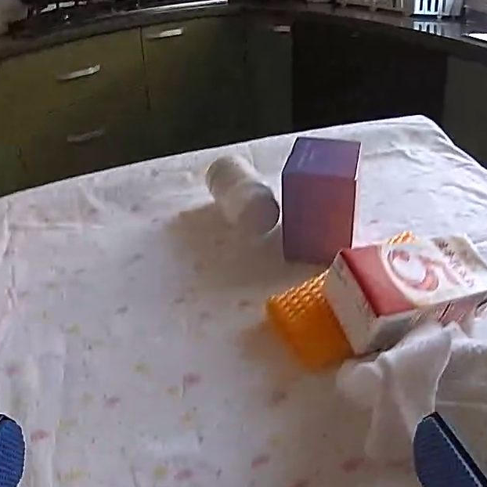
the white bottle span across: 0.04 metres
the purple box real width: 0.05 metres
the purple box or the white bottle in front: The purple box
